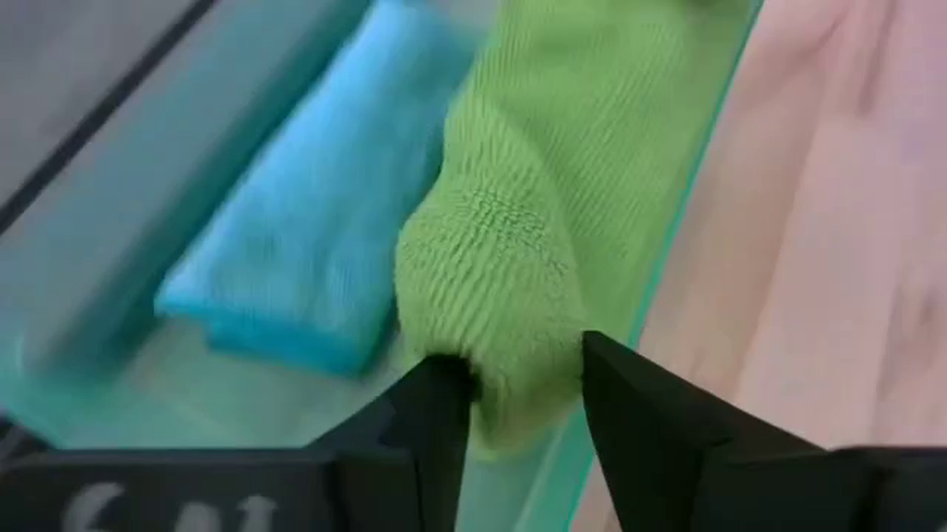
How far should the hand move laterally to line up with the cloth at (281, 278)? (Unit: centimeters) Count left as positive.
7.3
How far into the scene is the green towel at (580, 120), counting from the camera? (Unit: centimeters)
14.2
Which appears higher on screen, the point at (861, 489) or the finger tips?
the finger tips
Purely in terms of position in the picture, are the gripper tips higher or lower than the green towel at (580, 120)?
lower
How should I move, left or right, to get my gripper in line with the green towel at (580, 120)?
right
